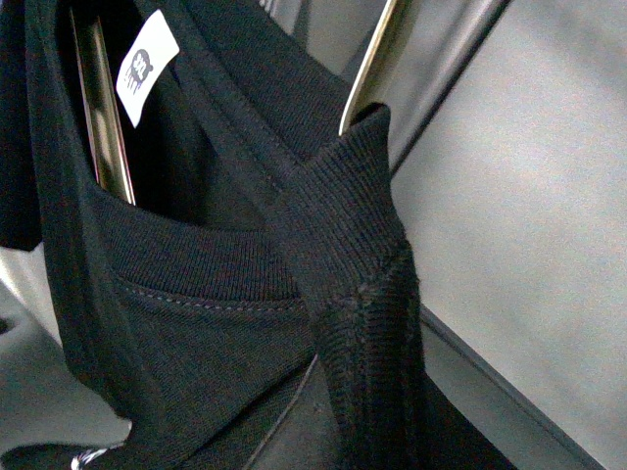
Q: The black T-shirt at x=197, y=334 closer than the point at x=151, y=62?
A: yes
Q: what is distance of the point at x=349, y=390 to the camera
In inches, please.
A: 2.6
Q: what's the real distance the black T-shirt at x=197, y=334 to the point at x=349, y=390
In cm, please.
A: 5.0
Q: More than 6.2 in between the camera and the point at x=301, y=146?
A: no
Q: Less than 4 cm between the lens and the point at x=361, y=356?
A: no
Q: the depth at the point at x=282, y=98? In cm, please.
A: 8.4
